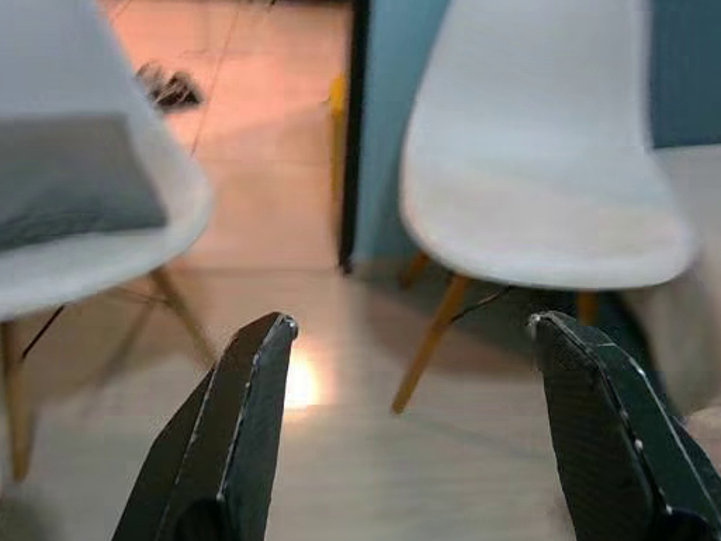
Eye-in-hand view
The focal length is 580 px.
Tell me if the point at (121,165) is nearer to the camera than 190 cm. Reply YES or NO.
YES.

Please report the distance between the lens and the point at (349,257).
131.6 cm.

Report the depth difference of the point at (367,159) with respect to the point at (650,20).
24.0 cm.

Depth of the point at (42,538) from the viewer?
86.4 cm.

How far back from the lens is the point at (495,470)?
96.4 cm.

Please tell me the depth of the point at (349,409) as seen from the camera.
105.0 cm.

Say how far the point at (495,470) is from the point at (367,159).
61.1 cm.

